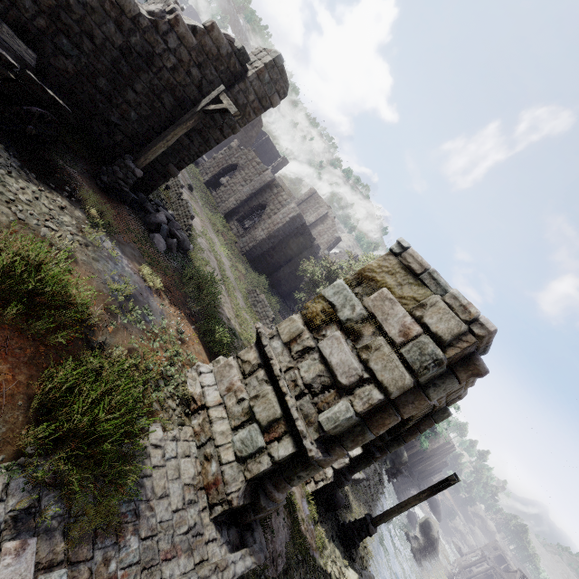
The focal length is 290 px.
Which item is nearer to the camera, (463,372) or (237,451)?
(463,372)

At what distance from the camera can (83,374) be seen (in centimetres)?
464

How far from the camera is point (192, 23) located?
28.0ft

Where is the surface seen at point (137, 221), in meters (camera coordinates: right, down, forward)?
(-5.17, -2.33, 9.88)

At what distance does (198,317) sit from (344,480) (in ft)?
24.9

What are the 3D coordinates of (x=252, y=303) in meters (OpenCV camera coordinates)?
(-2.08, 0.80, 16.45)

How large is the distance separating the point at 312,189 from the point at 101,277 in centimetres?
4694

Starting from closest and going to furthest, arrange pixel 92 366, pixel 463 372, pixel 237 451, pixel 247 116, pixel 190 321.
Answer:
1. pixel 92 366
2. pixel 463 372
3. pixel 237 451
4. pixel 190 321
5. pixel 247 116

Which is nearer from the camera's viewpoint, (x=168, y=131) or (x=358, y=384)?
(x=358, y=384)

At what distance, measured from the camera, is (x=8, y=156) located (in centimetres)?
581

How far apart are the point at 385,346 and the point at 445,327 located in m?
1.09

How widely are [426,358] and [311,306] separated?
2556mm

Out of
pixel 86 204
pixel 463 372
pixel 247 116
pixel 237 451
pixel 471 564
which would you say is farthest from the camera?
pixel 471 564

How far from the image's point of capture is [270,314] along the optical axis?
51.0 feet

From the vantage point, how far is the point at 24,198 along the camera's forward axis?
548 centimetres

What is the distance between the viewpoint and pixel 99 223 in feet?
23.9

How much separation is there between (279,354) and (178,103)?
9189mm

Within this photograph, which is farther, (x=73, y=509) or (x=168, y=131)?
(x=168, y=131)

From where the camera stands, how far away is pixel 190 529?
4.82 m

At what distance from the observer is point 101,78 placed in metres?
8.53

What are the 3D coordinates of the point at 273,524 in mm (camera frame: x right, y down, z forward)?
(-398, 5901, 7277)

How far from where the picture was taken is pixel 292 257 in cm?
2711

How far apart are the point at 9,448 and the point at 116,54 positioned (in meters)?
10.0
